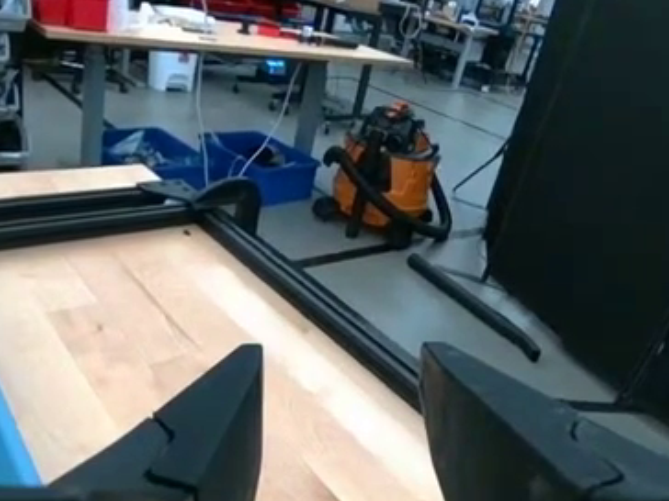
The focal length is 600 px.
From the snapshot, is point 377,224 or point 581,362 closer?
point 581,362

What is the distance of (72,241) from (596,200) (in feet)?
6.700

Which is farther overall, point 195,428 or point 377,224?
point 377,224

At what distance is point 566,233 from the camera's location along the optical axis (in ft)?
7.674

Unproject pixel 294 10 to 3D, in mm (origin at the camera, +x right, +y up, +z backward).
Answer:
(-311, 1818, -4494)

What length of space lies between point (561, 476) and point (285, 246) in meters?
2.458

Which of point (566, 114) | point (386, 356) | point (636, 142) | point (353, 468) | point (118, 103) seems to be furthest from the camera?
point (118, 103)

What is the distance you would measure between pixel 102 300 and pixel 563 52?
2369 millimetres

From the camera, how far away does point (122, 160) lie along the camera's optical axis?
2.597m

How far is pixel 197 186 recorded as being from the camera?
2.704 metres

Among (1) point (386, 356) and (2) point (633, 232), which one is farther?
(2) point (633, 232)

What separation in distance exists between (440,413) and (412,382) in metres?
0.388

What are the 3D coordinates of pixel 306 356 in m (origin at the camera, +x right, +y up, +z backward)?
(-0.025, -0.089, -0.490)

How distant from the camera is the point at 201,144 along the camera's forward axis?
9.484 ft

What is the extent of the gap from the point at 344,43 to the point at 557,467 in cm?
313.4

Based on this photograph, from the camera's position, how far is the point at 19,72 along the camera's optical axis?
1.893 metres

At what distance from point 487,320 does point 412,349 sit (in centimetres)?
42.3

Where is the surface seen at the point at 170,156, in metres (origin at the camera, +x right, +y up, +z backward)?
(-0.791, 0.447, -2.780)

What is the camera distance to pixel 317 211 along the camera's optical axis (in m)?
2.893

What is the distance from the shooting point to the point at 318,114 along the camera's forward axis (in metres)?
3.268

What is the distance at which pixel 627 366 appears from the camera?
2.053 m

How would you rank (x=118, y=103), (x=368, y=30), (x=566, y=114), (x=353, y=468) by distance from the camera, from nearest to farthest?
(x=353, y=468) → (x=566, y=114) → (x=118, y=103) → (x=368, y=30)

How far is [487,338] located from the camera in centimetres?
223.3
